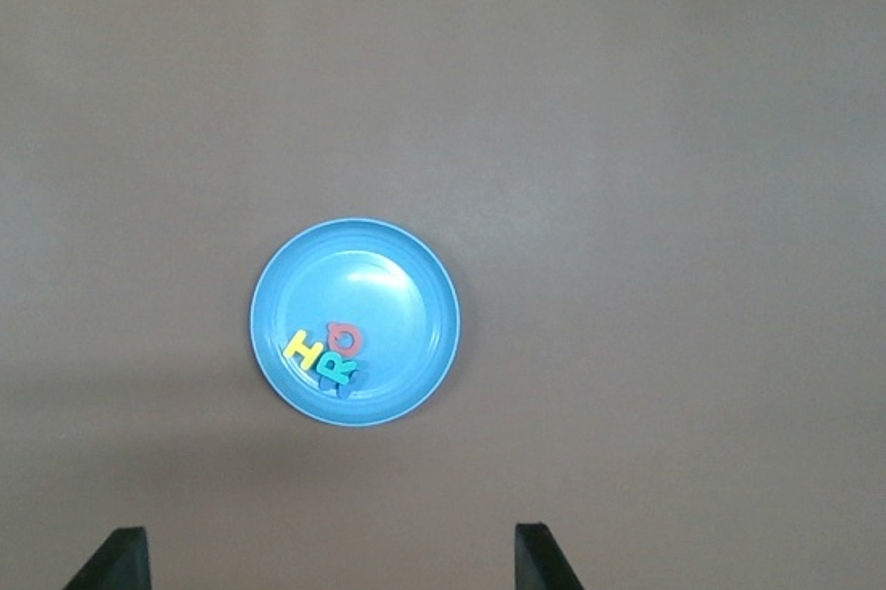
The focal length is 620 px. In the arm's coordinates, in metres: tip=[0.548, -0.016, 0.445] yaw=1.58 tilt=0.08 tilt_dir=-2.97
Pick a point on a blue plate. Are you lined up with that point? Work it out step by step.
Blue plate: at (369, 296)
Spot straight below the gripper: (365, 351)
Error right in the picture: about 0.004 m
Error up in the picture: about 0.053 m
Picture right, in the arm's axes = (cos(yaw), sin(yaw)) = (cos(1.58), sin(1.58)) = (-0.009, 1.000)
Picture up, in the arm's axes = (-sin(yaw), cos(yaw)) = (-1.000, -0.009)
Move = error right * picture right + error up * picture up = 0.004 * (-0.009, 1.000) + 0.053 * (-1.000, -0.009) = (-0.053, 0.004) m
New position = tip + move = (0.548, -0.016) + (-0.053, 0.004) = (0.495, -0.012) m
Length of the move = sqrt((-0.053)^2 + 0.004^2) = 0.053 m
Lined up (within 0.02 m)? 0.053 >= 0.02, so no
